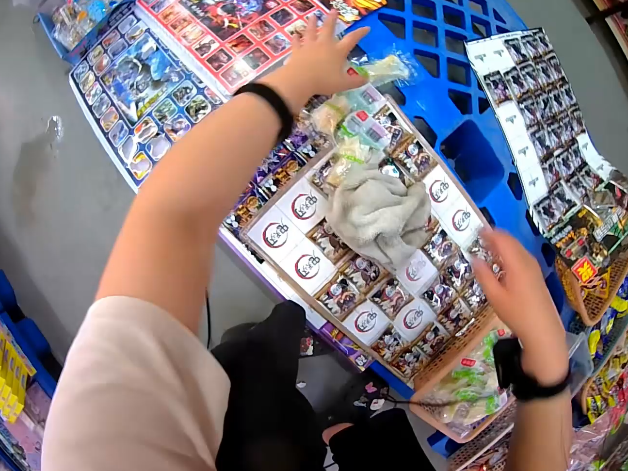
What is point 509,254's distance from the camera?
25.2 centimetres

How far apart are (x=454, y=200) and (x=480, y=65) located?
0.282 metres

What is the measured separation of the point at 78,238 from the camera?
53.9 cm

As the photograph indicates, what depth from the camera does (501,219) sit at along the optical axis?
0.499 meters

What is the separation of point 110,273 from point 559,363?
0.399 m

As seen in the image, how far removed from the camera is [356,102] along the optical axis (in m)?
0.424

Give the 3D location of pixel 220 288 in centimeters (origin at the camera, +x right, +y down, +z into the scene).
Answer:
(-19.3, 10.9, 59.2)

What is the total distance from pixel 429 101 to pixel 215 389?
51.7 cm

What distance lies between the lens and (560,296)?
54.5cm

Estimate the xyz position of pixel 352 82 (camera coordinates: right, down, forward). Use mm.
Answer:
(49, -203, 359)

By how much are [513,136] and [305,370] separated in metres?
0.697

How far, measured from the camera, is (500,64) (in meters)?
0.444

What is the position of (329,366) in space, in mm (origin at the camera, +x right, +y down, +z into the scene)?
(35, 316, 669)

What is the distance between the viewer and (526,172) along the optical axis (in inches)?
19.17

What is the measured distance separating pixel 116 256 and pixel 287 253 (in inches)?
11.76

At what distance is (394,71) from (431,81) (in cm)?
7.6

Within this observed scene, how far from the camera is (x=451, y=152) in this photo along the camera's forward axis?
23.02 inches

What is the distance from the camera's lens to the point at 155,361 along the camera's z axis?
13.7 centimetres
